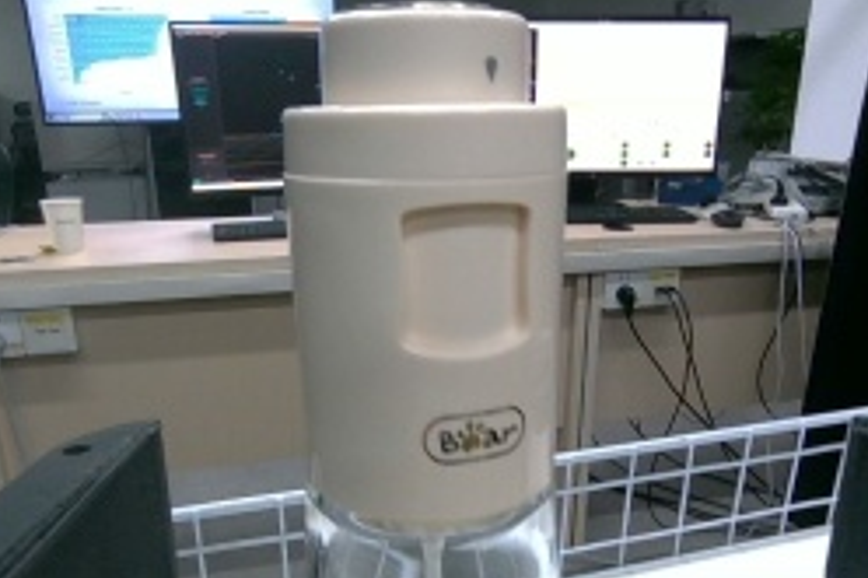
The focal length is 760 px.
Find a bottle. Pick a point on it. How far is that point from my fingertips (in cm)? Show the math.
Where the fingertips would meet: at (505, 446), depth ≈ 11.4 cm
Bottle: at (428, 152), depth ≈ 10.3 cm
Forward = object depth - fingertip depth = 10.3 - 11.4 = -1.1 cm
Right of the fingertips ≈ -1.1 cm
Down from the fingertips ≈ -4.0 cm
Total distance = sqrt(forward^2 + right^2 + down^2) = sqrt((-1.1)^2 + (-1.1)^2 + (-4.0)^2) = 4.3 cm
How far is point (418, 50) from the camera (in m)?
0.104
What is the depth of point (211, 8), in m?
3.485
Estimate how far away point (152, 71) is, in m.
3.554
